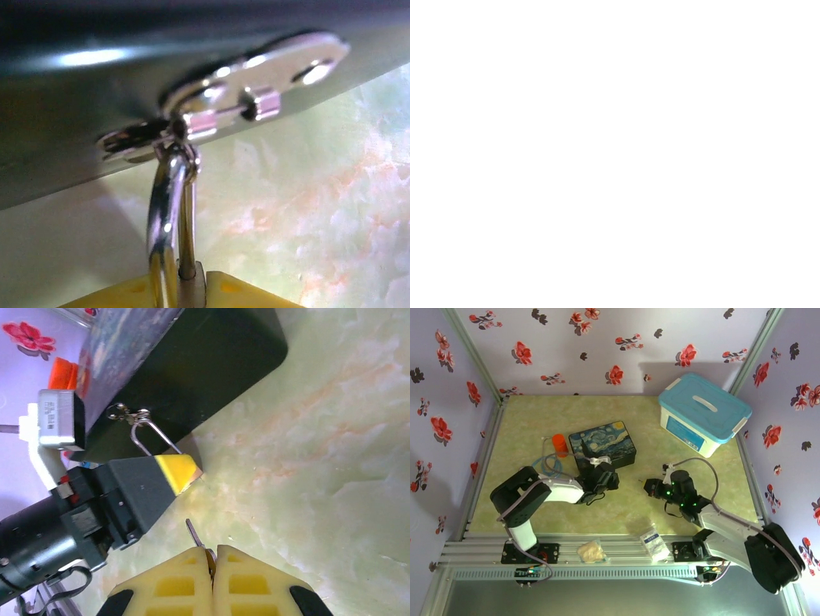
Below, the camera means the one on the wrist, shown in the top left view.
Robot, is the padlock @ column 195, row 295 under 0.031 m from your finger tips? yes
